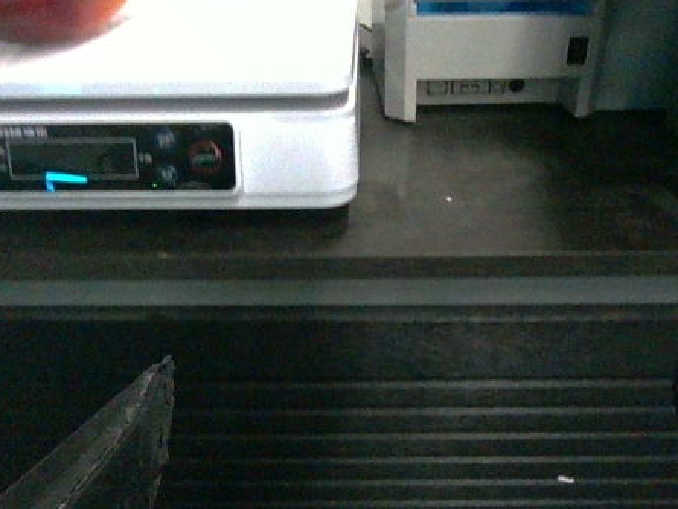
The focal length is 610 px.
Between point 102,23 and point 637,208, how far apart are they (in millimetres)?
357

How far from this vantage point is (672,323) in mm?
345

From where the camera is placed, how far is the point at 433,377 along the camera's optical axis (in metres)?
0.365

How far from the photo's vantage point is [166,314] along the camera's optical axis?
346 mm

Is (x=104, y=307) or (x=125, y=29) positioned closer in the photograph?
(x=104, y=307)

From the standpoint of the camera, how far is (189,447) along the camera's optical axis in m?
0.390

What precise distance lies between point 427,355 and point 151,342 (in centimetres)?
15.8

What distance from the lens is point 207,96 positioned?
312 mm

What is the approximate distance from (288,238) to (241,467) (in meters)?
0.161

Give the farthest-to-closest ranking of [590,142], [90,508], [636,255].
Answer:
[590,142] > [636,255] > [90,508]

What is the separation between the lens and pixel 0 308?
0.349 meters

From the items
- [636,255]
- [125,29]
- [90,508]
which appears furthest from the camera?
[125,29]

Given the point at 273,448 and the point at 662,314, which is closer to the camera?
the point at 662,314

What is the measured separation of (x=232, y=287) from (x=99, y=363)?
95 millimetres

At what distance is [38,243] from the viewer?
340mm

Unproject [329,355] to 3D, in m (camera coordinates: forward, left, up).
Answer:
(0.356, 0.005, -0.059)

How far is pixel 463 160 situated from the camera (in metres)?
0.435

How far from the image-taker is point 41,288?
341 mm

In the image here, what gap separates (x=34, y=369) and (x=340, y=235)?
0.194 m

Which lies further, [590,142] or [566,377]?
[590,142]

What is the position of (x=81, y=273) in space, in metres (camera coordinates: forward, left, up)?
(0.333, 0.138, -0.010)

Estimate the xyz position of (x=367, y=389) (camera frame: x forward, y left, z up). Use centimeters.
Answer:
(36.9, -1.7, -8.1)

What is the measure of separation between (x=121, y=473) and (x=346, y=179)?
0.862 feet
